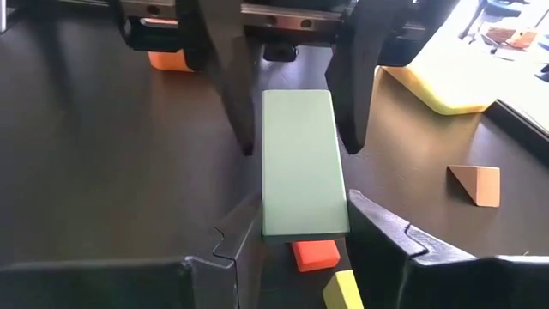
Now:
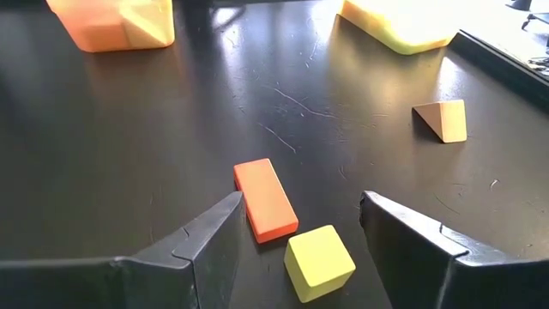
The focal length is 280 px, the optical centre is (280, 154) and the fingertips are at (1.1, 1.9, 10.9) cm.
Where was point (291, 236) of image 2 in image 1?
[334, 270]
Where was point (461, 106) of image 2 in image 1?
[497, 173]
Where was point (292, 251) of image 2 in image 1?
[339, 285]
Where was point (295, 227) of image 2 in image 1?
[335, 262]
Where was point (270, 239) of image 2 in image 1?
[310, 269]
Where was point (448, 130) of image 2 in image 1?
[482, 194]
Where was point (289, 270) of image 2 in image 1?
[327, 303]
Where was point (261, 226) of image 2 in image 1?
[304, 257]
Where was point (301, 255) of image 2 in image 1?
[346, 290]
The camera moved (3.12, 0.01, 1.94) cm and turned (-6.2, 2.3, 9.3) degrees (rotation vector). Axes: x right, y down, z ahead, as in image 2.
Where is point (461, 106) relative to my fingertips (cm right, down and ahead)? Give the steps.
Match in image 1: (497, 173)
Lens distortion: small
Without the rotation = (497, 173) rotated by (6.2, -2.3, -9.3) degrees = (478, 109)
Parallax in x = 478 - 461 = 17 px
Pixels from centre = 478 - 280 = 198 px
Depth = (focal length * move right - pixels from centre * move ahead) / parallax = (280 * 3.12 - 198 * 1.94) / 17 = (873.6 - 384.12) / 17 = 489.48 / 17 = 28.8 cm
Right of the camera ~ 18.9 cm
Down from the camera ~ -5.0 cm
Offset = (right, down, depth) - fingertips = (18.9, -5.0, 28.8) - (1.1, 1.9, 10.9) = (17.8, -6.9, 17.9) cm
If I closed now, would that point be between the fingertips? no
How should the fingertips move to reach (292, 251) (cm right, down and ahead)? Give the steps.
Match in image 1: (339, 285)
Lens distortion: small
Without the rotation = (339, 285) rotated by (6.2, -2.3, -9.3) degrees = (342, 239)
Parallax in x = 342 - 292 = 50 px
Pixels from centre = 342 - 280 = 62 px
Depth = (focal length * move right - pixels from centre * move ahead) / parallax = (280 * 3.12 - 62 * 1.94) / 50 = (873.6 - 120.28) / 50 = 753.32 / 50 = 15.1 cm
Right of the camera = (x - centre x) * depth / focal length = (292 - 280) * 15.1 / 280 = 0.6 cm
Down from the camera = (y - centre y) * depth / focal length = (251 - 154) * 15.1 / 280 = 5.2 cm
Offset = (right, down, depth) - fingertips = (0.6, 5.2, 15.1) - (1.1, 1.9, 10.9) = (-0.5, 3.3, 4.2) cm
If I closed now, would that point be between the fingertips? no
